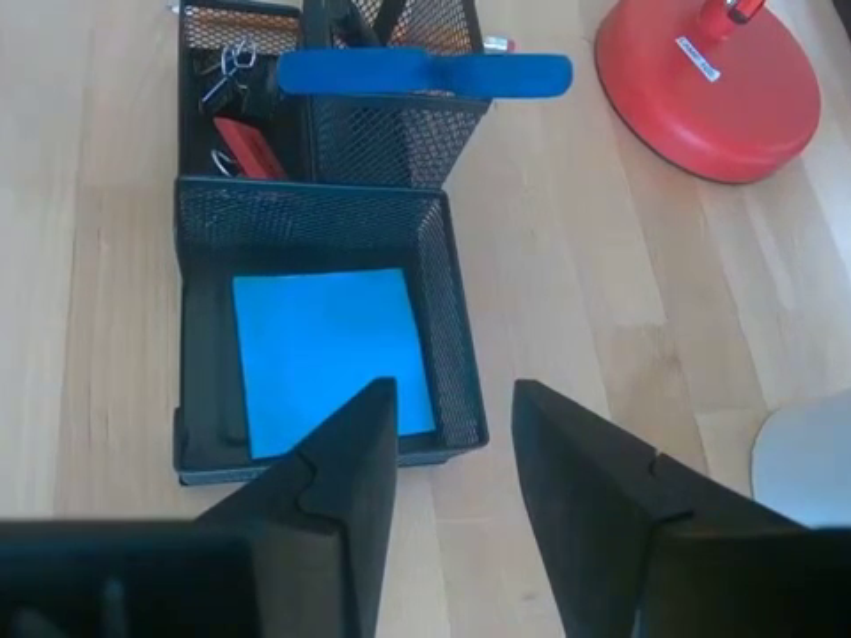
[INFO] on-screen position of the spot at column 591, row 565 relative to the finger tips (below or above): below
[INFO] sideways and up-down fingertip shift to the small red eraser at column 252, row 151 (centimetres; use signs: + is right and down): -7.7, -3.7
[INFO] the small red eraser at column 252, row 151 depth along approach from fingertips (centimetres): 16.3
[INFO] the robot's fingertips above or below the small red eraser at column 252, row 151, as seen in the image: below
